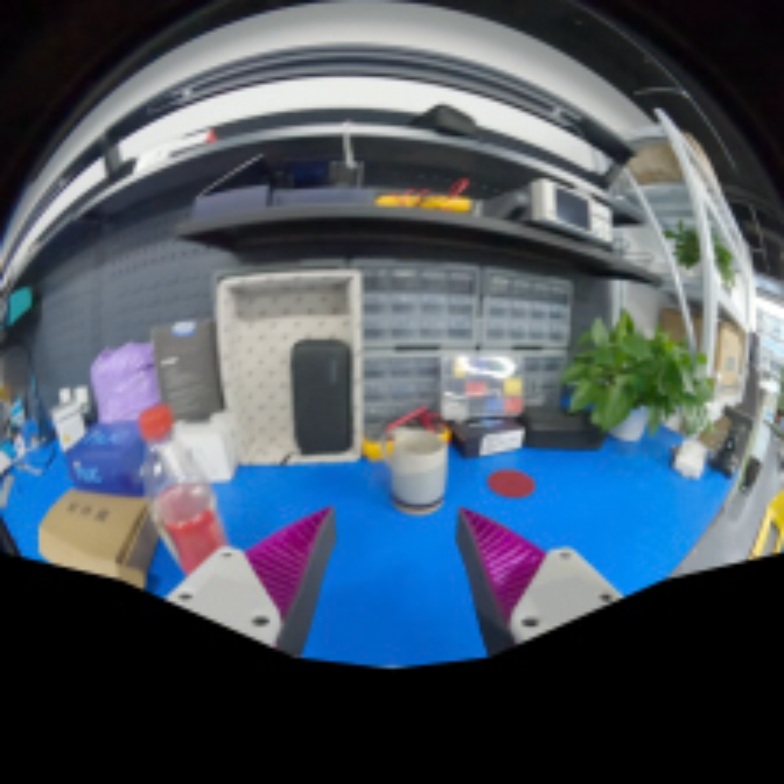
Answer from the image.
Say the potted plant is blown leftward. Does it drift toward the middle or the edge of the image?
the middle

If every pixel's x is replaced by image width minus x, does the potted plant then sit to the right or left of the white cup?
left

